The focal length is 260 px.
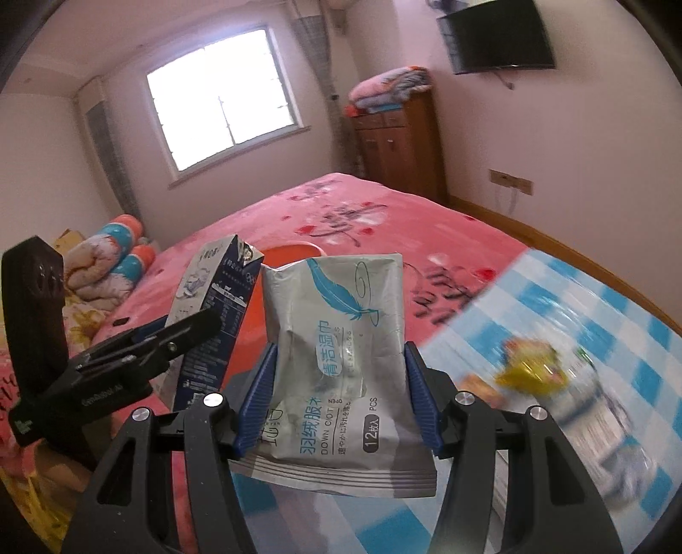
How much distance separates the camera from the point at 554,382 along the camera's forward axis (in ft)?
0.558

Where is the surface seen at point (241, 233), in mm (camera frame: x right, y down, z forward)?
(-498, -243, 1215)

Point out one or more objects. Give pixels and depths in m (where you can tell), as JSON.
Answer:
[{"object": "blurred yellow wrapper", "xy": [533, 367], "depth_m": 0.188}, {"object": "blue-and-white checked cloth", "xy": [597, 307]}]

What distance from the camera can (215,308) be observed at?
0.156m

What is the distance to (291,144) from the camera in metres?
2.395

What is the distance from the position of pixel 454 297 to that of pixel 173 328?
51.3 cm

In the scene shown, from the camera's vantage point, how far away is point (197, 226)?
2394 millimetres

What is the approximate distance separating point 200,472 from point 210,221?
9.259ft

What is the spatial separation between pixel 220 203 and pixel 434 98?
220.1cm

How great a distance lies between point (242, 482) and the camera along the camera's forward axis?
0.694 feet

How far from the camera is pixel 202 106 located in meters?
1.926

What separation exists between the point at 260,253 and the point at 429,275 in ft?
1.597

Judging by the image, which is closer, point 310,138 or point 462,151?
point 462,151

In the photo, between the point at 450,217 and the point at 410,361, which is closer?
the point at 410,361

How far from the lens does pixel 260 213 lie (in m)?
1.413

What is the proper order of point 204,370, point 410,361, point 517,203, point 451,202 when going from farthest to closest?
point 451,202 > point 517,203 > point 204,370 > point 410,361

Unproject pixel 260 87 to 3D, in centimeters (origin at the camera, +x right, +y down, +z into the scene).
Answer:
(-85.2, -202.5, 206.9)

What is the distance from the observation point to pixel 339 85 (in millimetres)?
2188
